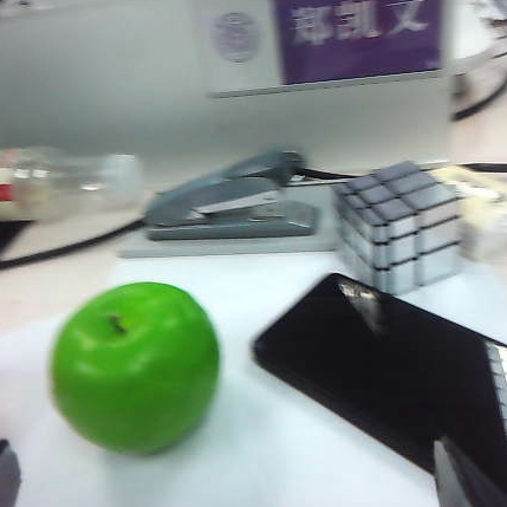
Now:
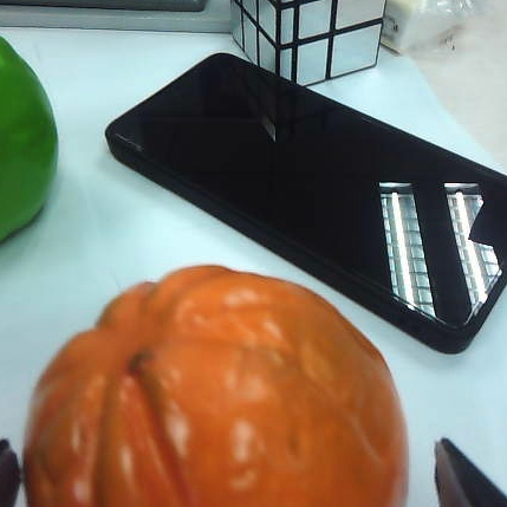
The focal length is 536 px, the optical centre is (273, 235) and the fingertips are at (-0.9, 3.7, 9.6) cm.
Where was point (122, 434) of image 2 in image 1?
out of view
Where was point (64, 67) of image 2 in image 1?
[214, 288]
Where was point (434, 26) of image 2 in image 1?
[502, 239]
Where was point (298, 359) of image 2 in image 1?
out of view
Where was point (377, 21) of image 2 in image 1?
[453, 244]
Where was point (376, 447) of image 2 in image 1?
out of view
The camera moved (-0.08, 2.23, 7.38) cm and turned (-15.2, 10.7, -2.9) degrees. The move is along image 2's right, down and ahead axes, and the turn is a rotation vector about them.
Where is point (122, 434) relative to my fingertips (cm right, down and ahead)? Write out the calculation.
In image 1: out of view, so can't triangulate
Estimated depth ≈ 8.0 cm
Right of the camera = (x − centre x) × depth / focal length = (122 − 273) × 8.0 / 536 = -2.3 cm
Down from the camera = (y − centre y) × depth / focal length = (434 − 235) × 8.0 / 536 = 3.0 cm
From the fingertips = (right, down, depth) − fingertips = (-2.3, 3.0, 8.0) − (-0.9, 3.7, 9.6) = (-1.4, -0.7, -1.6) cm
Is that point where the fingertips would close? maybe
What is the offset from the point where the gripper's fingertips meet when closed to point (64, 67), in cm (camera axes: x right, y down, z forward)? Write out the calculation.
In image 1: (214, 288)
Lens distortion: small
With the camera's turn undone = (214, 288) rotated by (15.2, -10.7, 2.9) degrees = (109, 138)
Parallax in y = 138 − 67 = 71 px
Pixels from centre = 138 − 235 = -97 px
Depth = (focal length × move down − pixels from centre × move ahead) / parallax = (536 × 2.23 − (-97) × 7.38) / 71 = (1195.28 − (-715.86)) / 71 = 1911.14 / 71 = 26.9 cm
Right of the camera = (x − centre x) × depth / focal length = (64 − 273) × 26.9 / 536 = -10.5 cm
Down from the camera = (y − centre y) × depth / focal length = (67 − 235) × 26.9 / 536 = -8.4 cm
From the fingertips = (right, down, depth) − fingertips = (-10.5, -8.4, 26.9) − (-0.9, 3.7, 9.6) = (-9.6, -12.1, 17.3) cm
Is that point where the fingertips would close? no
